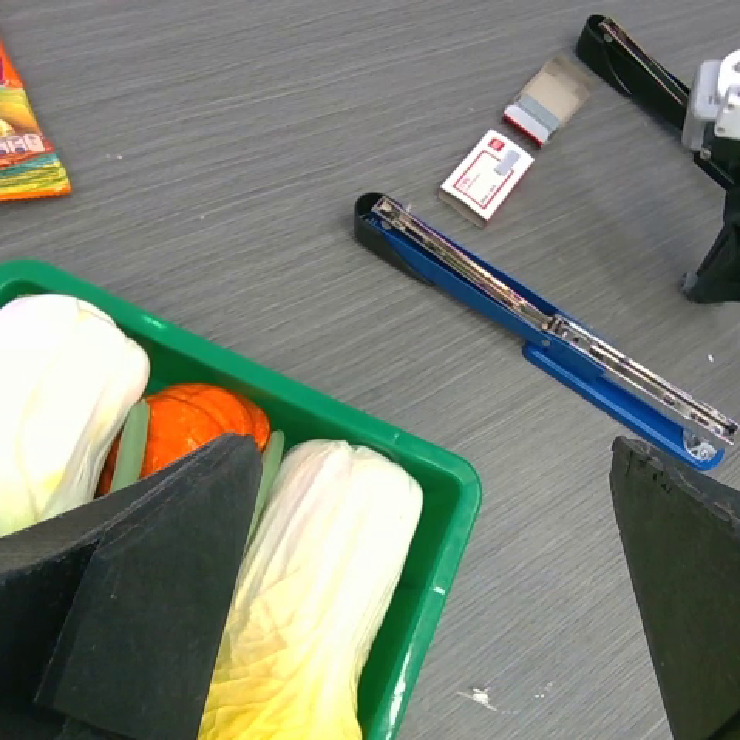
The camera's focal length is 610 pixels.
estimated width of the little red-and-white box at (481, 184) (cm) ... 4
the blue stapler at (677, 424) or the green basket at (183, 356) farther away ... blue stapler
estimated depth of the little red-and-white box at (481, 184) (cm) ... 41
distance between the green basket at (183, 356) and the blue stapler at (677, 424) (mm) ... 297
